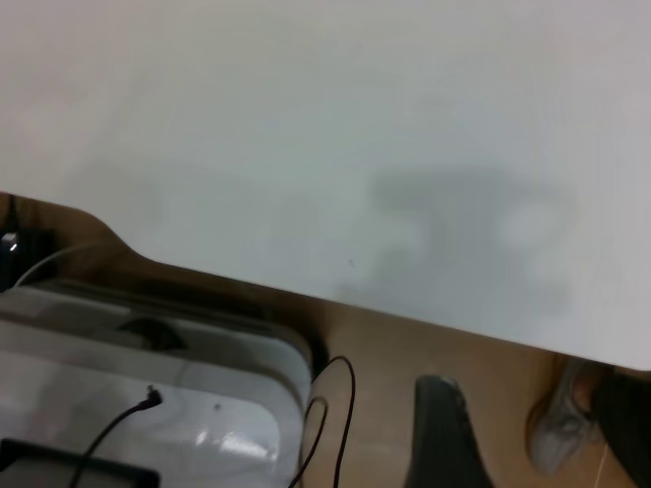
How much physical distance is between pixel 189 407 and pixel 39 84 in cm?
40.0

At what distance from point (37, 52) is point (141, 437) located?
446 mm

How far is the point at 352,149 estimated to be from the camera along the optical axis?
442 millimetres

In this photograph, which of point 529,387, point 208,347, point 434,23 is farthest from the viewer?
point 529,387

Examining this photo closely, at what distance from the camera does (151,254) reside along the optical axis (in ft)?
1.498

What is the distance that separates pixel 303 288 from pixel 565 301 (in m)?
0.189

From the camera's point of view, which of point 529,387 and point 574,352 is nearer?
point 574,352

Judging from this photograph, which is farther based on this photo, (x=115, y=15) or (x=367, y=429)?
(x=367, y=429)

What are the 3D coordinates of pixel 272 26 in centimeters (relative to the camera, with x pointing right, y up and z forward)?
(-3.3, 15.6, 43.3)

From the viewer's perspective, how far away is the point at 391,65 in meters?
0.434

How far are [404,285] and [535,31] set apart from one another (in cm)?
19.7

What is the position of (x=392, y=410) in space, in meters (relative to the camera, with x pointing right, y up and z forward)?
(0.140, -0.313, 1.211)

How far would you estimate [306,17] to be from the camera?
1.417 ft

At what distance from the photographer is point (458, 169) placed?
44.1cm

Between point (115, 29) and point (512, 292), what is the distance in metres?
0.338

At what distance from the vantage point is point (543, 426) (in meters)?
1.159

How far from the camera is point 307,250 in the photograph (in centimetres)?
45.2

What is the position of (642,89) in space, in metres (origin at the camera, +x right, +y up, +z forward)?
(0.222, 0.110, 0.430)

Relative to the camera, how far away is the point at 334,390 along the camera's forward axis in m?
1.210

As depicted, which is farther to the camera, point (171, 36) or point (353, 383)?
point (353, 383)

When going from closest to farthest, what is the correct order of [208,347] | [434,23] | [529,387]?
[434,23] → [208,347] → [529,387]

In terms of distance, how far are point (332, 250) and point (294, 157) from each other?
2.87 inches

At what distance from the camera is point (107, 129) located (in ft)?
1.465
